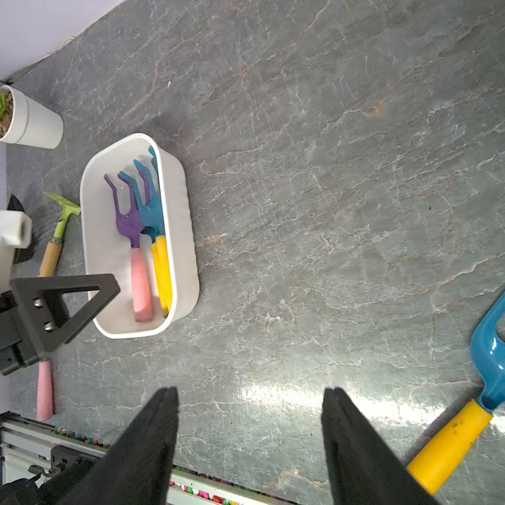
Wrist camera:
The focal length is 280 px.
Going 58 centimeters along the direction the fingers point: short of the pink handle at (142,299) still?
[A] Yes [B] No
Answer:
B
Where does the pink handle at (142,299) sit, left or right, with respect to the gripper?
[A] left [B] right
Answer:
A
